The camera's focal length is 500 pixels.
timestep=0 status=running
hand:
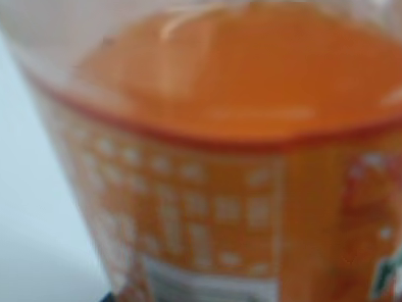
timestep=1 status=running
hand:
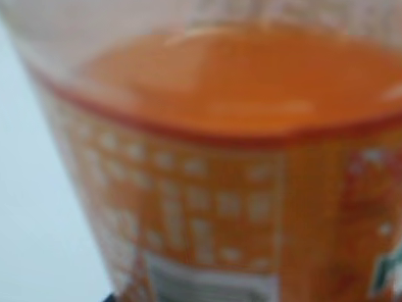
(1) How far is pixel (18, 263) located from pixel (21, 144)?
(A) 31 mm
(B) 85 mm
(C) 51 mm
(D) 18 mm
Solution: (B) 85 mm
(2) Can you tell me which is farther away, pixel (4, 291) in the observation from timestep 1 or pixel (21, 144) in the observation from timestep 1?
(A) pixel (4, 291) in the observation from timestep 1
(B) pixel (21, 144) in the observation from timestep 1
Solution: (B) pixel (21, 144) in the observation from timestep 1
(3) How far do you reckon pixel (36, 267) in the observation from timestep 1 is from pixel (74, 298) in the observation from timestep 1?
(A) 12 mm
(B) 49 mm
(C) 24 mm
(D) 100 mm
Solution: (C) 24 mm
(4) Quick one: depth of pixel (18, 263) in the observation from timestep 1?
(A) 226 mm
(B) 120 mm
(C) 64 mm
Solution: (A) 226 mm
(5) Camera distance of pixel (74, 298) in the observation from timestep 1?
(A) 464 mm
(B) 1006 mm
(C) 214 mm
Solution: (C) 214 mm
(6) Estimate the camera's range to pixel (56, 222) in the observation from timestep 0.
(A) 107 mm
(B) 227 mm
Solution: (B) 227 mm
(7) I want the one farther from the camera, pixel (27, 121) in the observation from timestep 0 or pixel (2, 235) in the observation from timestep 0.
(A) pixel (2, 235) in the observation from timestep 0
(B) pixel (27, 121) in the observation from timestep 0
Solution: (B) pixel (27, 121) in the observation from timestep 0
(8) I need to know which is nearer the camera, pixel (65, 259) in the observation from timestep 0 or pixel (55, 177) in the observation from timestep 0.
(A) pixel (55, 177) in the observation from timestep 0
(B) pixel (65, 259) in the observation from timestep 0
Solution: (B) pixel (65, 259) in the observation from timestep 0
